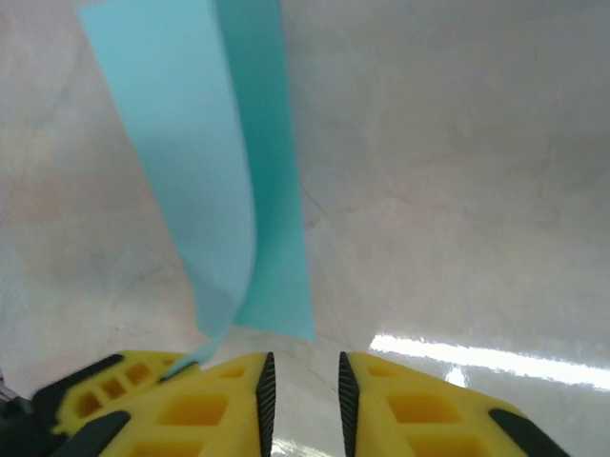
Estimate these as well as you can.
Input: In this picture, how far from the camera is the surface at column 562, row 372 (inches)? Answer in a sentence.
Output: The surface at column 562, row 372 sits 5.4 in from the camera.
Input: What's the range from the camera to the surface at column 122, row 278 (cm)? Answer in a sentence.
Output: From where the picture was taken, the surface at column 122, row 278 is about 31.8 cm away.
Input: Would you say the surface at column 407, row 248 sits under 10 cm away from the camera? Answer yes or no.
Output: No
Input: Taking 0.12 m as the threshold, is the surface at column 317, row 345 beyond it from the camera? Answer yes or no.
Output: Yes
